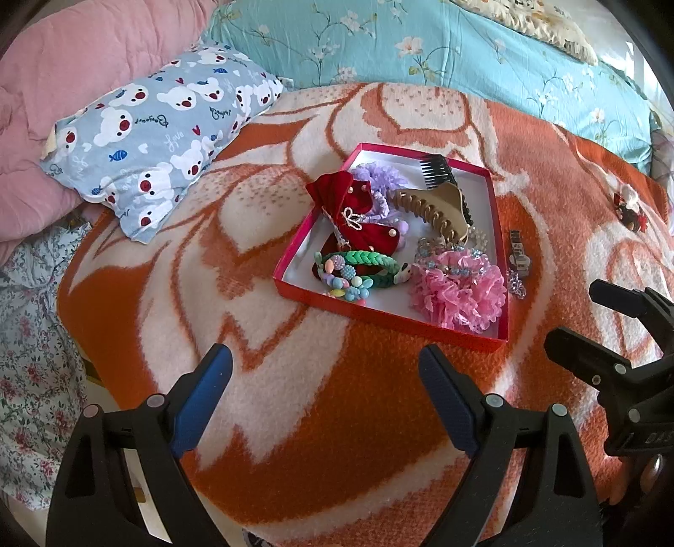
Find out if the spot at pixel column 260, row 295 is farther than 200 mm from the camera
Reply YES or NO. YES.
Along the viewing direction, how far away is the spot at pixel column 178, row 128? 334 mm.
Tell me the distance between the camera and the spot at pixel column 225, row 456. I'd estimate 170 mm.
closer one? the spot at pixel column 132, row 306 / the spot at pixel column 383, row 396 The closer one is the spot at pixel column 383, row 396.
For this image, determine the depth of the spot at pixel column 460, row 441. It's about 63 mm away.
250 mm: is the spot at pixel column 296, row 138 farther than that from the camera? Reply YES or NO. YES.
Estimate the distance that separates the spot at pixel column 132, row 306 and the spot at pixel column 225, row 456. Roughly 214 mm in a straight line.
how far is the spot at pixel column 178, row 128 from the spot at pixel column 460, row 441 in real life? Close to 496 mm.
